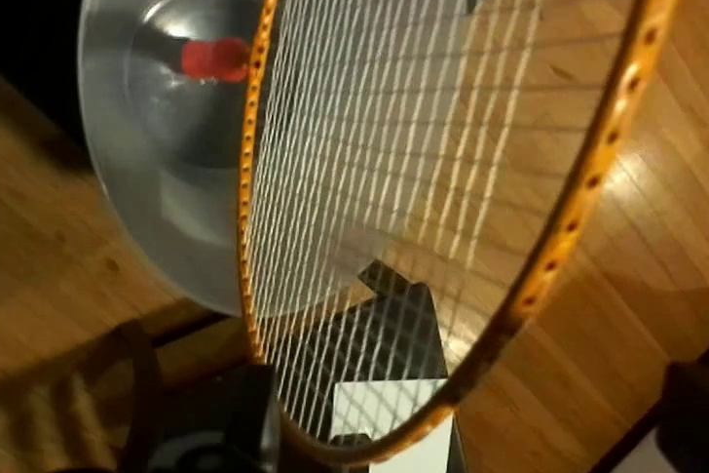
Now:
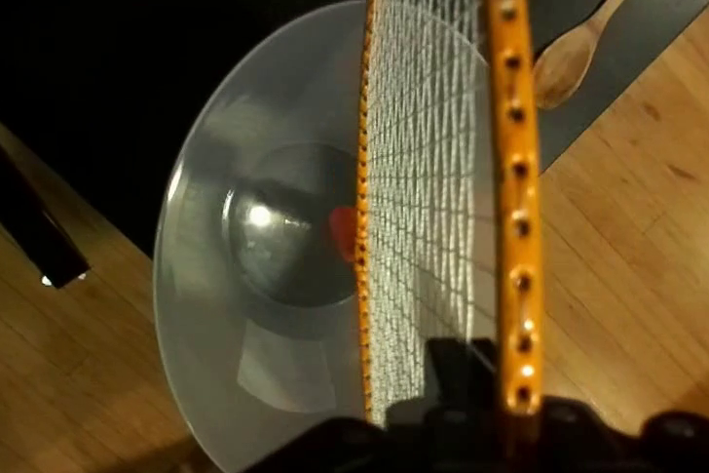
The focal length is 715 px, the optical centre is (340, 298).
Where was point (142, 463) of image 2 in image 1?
[29, 376]
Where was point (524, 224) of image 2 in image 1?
moved
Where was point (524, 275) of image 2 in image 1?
moved
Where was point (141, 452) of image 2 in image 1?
[27, 362]
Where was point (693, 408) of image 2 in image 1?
[568, 300]
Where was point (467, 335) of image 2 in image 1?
moved
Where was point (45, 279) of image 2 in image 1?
out of view
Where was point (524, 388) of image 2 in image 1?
moved
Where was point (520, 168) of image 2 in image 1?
moved
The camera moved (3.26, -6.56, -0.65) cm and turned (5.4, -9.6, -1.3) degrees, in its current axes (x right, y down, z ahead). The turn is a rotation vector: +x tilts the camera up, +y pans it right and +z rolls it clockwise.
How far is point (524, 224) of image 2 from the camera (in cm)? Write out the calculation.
Same point in image 1: it moved, so can't triangulate
Depth by eye ~ 12.0 cm
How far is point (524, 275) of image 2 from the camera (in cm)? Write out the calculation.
Same point in image 1: it moved, so can't triangulate
Depth by eye ~ 12.0 cm
